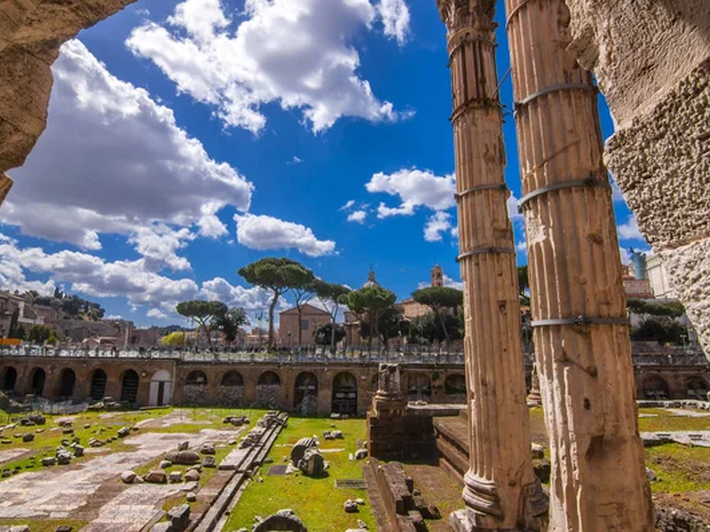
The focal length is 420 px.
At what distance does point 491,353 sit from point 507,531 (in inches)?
76.0

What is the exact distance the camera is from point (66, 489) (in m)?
9.19

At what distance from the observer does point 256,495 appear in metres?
9.23

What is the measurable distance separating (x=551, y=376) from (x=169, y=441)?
14753 millimetres

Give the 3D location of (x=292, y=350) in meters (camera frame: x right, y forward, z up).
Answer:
(-4.73, 31.63, -6.37)

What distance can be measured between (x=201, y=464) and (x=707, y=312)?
40.6ft

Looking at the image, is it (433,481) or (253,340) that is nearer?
(433,481)

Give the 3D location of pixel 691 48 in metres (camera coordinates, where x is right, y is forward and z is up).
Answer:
(1.06, 1.36, 0.68)

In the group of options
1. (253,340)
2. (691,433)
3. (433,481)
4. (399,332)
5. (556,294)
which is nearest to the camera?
(556,294)

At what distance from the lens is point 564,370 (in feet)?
10.5

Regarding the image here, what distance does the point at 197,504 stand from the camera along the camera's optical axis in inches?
321

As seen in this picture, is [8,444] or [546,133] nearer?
[546,133]

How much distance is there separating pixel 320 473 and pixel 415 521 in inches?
182

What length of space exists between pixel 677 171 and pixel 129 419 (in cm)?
2248

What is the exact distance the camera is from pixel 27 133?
5.57ft

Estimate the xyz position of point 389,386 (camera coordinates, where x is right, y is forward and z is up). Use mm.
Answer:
(1084, 13370, -3811)

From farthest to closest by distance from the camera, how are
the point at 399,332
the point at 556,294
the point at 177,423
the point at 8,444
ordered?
the point at 399,332 → the point at 177,423 → the point at 8,444 → the point at 556,294

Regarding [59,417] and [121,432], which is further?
[59,417]

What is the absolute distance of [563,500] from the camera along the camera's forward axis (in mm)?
3097

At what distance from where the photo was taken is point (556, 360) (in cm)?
327

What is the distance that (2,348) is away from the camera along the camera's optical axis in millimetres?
29000

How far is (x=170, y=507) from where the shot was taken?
26.7 ft

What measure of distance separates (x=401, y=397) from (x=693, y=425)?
29.4 feet
